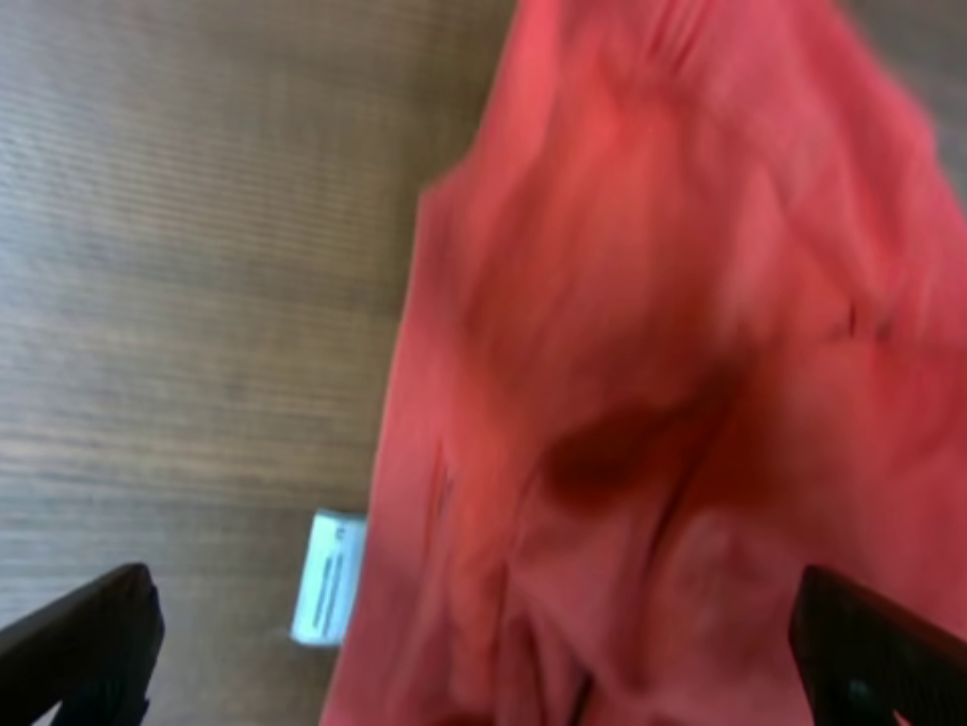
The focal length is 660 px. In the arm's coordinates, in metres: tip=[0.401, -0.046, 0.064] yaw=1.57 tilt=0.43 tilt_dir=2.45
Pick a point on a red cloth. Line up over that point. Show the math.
Red cloth: pixel (728, 386)
Spot straight below the gripper: (393, 460)
Offset right in the picture ~ 0.097 m
Offset up in the picture ~ 0.016 m
Picture right, in the arm's axes = (cos(yaw), sin(yaw)) = (cos(1.57), sin(1.57)) = (0.001, 1.000)
Picture up, in the arm's axes = (-sin(yaw), cos(yaw)) = (-1.000, 0.001)
Move = offset right * picture right + offset up * picture up = 0.097 * (0.001, 1.000) + 0.016 * (-1.000, 0.001) = (-0.016, 0.097) m
New position = tip + move = (0.401, -0.046) + (-0.016, 0.097) = (0.385, 0.051) m
Distance to move = sqrt((-0.016)**2 + 0.097**2) = 0.098 m
Lined up before the move (within 0.02 m)? 0.098 >= 0.02, so no
